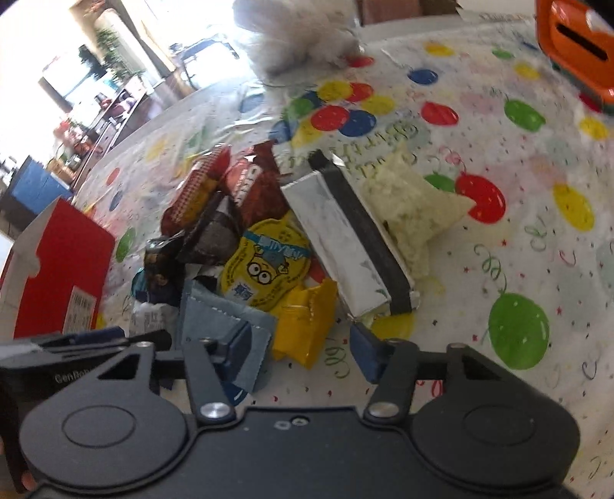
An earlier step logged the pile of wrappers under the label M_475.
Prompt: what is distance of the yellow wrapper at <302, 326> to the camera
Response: 0.160 m.

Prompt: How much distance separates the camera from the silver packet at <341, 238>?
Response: 0.174 m.

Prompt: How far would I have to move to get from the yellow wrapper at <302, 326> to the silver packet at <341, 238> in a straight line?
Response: 0.058 m.

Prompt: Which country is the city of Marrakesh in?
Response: Marrakesh is in Morocco.

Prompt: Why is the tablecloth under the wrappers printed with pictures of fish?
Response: It's printed with balloons, not fish.

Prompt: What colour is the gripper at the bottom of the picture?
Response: Black

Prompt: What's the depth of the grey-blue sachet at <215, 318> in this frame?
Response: 0.194 m.

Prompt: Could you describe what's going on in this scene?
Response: A small heap of colourful packets and wrappers sits on a table with a festive cloth. A gripper reaches in from the near edge, with its two fingers close to the pile. Part of a red box is at the left, and more of the room shows in the background.

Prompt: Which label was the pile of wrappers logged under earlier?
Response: The pile of wrappers was logged under the label M_475.

